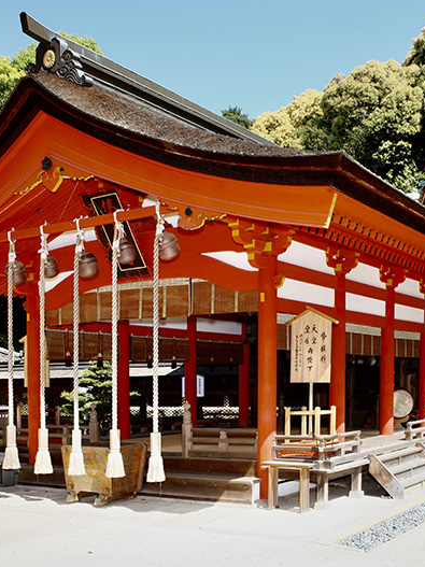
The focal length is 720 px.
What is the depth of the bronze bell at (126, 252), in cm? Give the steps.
Endpoints: (124, 237), (122, 267)
Physical size ≈ 41.6 cm
Apparent size = sqrt((124 - 122)^2 + (267 - 237)^2) = 30 px
Distance = focal length * physical size / apparent size = 720 * 41.6 / 30 = 998.4 cm
